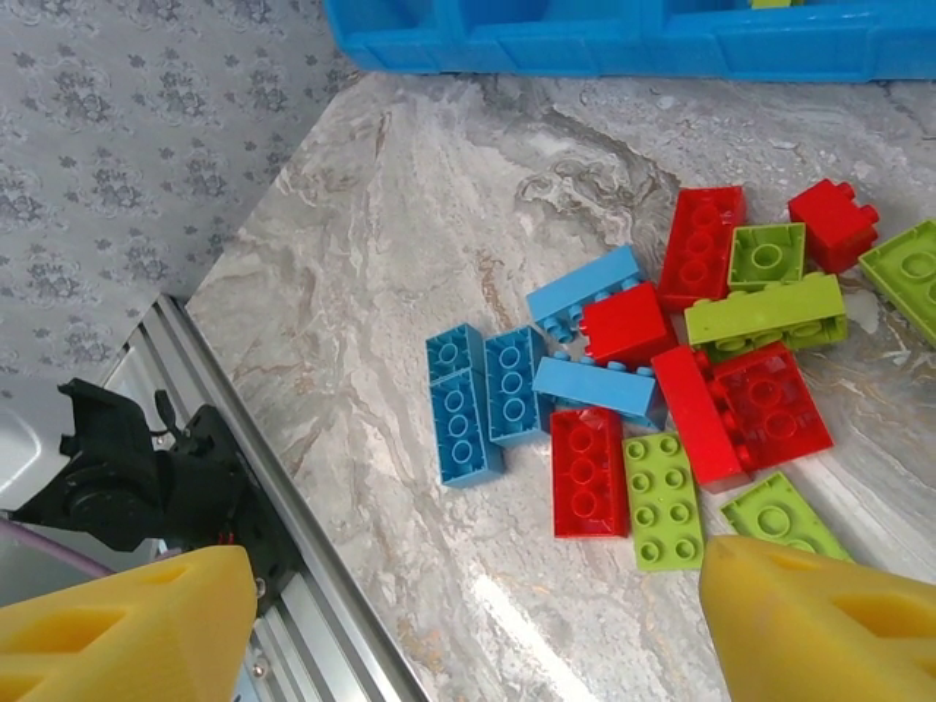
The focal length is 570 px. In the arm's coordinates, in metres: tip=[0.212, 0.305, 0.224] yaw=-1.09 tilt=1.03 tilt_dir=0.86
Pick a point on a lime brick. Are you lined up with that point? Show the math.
Lime brick: pixel (800, 315)
Spot straight below the gripper: (727, 613)
Offset right in the image ≈ 0.061 m
Offset up in the image ≈ 0.113 m
Image right, in the arm's axes = (cos(yaw), sin(yaw)) = (cos(-1.09), sin(-1.09)) = (0.462, -0.887)
Image up, in the arm's axes = (-sin(yaw), cos(yaw)) = (0.887, 0.462)
Move = offset right × image right + offset up × image up = 0.061 × (0.462, -0.887) + 0.113 × (0.887, 0.462) = (0.128, -0.002) m
Goal = tip + move = (0.212, 0.305) + (0.128, -0.002) = (0.340, 0.303) m
Length of the move = √(0.128² + (-0.002)²) = 0.128 m
Lined up (within 0.02 m)? 0.128 ≥ 0.02, so no
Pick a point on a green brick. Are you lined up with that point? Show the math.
Green brick: pixel (661, 489)
Spot straight below the gripper: (727, 613)
Offset right in the image ≈ -0.017 m
Offset up in the image ≈ 0.055 m
Image right, in the arm's axes = (cos(yaw), sin(yaw)) = (cos(-1.09), sin(-1.09)) = (0.462, -0.887)
Image up, in the arm's axes = (-sin(yaw), cos(yaw)) = (0.887, 0.462)
Move = offset right × image right + offset up × image up = -0.017 × (0.462, -0.887) + 0.055 × (0.887, 0.462) = (0.041, 0.040) m
Goal = tip + move = (0.212, 0.305) + (0.041, 0.040) = (0.253, 0.345) m
Length of the move = √(0.041² + 0.040²) = 0.057 m
Lined up (within 0.02 m)? 0.057 ≥ 0.02, so no
